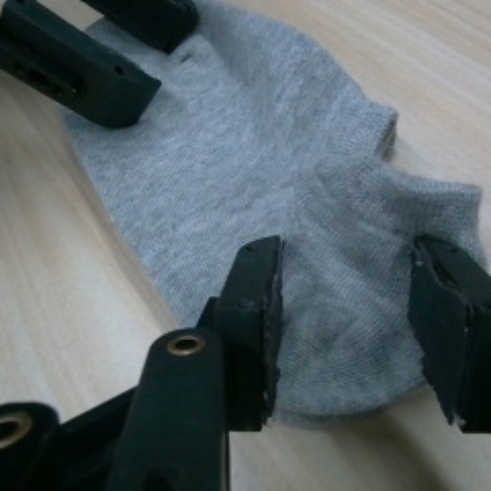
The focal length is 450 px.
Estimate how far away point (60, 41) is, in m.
0.12
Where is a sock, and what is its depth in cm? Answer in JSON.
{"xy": [264, 134], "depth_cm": 12.0}
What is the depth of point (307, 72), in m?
0.11
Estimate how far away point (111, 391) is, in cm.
11.7
